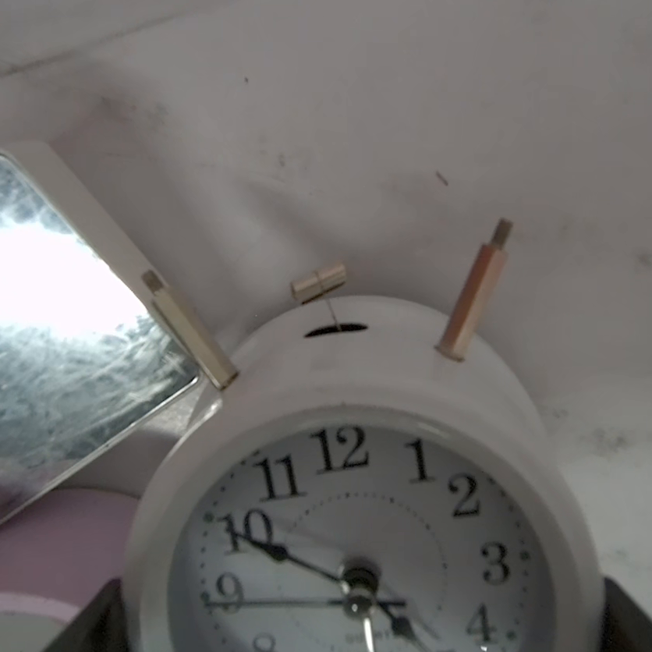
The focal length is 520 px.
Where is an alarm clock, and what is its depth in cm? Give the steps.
Pixel: (365, 574)
Edge pixels: (124, 552), (594, 546)
Size in the image = sqrt((594 - 124)**2 + (552 - 546)**2) = 470 px
Real size ~ 7.1 cm
Depth = focal length * real size / size in the image = 520 * 7.1 / 470 = 7.9 cm
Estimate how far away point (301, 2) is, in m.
0.114
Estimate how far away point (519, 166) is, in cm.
12.4
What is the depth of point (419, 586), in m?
0.085
